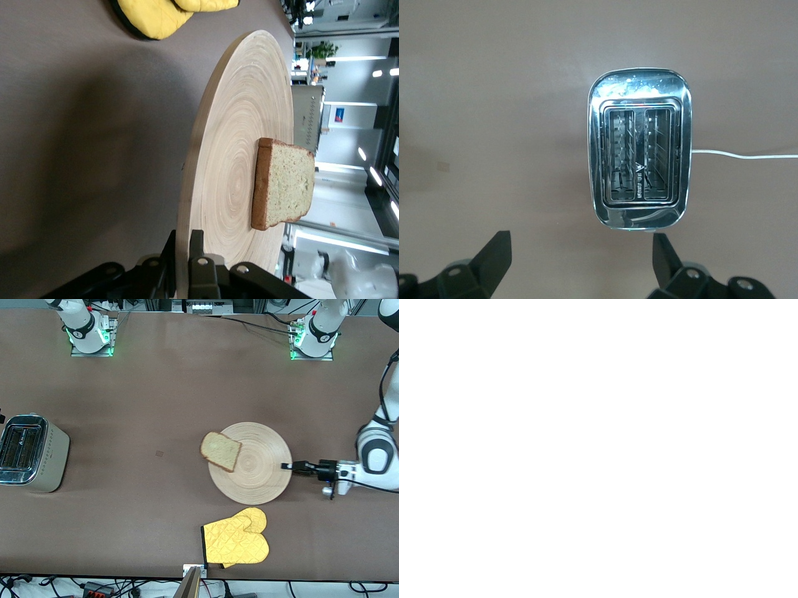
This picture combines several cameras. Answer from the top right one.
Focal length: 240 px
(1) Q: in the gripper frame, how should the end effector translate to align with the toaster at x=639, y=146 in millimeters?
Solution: right 72 / up 42
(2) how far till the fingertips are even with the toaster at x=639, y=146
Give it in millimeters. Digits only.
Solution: 209
